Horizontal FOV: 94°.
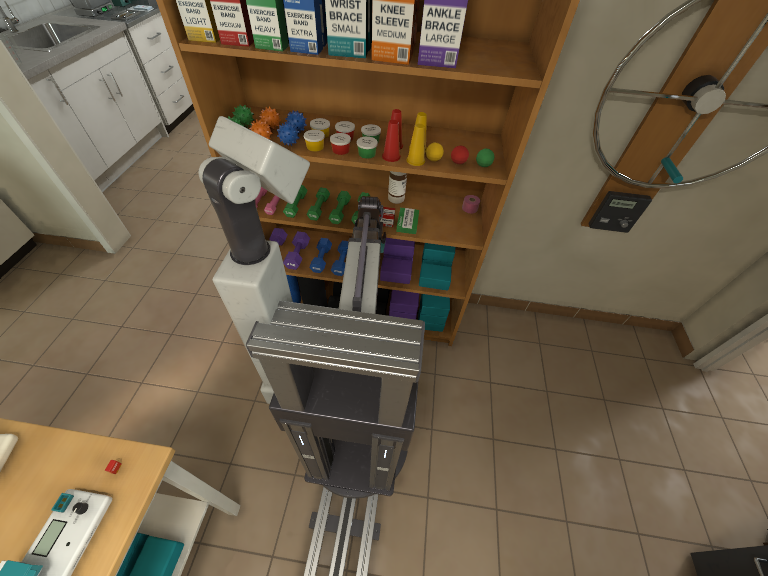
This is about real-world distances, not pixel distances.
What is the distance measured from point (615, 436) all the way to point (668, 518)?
1.193 ft

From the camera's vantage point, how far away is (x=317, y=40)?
1.029 m

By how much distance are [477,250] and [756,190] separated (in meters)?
1.166

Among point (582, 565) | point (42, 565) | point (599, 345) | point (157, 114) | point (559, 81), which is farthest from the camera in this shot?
point (157, 114)

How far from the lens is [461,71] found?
1.023 meters

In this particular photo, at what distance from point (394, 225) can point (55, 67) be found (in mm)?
2563

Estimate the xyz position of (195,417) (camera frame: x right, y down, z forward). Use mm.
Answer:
(-935, 642, 1790)

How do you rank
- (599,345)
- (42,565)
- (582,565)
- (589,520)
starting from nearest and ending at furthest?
(42,565) → (582,565) → (589,520) → (599,345)

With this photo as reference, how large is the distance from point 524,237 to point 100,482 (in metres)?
1.883

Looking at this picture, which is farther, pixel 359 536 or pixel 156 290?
pixel 156 290

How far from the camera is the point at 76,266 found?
2372mm

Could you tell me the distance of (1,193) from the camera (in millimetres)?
2180

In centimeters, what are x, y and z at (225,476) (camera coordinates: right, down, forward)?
(-71.7, 85.2, 163.2)

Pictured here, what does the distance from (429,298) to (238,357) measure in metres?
1.107

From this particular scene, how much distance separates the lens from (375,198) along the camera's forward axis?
1211 mm

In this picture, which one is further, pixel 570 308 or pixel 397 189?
pixel 570 308

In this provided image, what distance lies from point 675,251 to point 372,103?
163.8cm

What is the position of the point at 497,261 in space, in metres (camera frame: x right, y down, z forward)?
(0.636, -0.149, 2.023)

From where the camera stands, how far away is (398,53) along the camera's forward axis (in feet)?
3.345

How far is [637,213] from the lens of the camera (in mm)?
1599

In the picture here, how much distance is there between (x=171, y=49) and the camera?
128.77 inches

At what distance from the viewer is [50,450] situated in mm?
938

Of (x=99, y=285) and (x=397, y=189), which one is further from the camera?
(x=99, y=285)
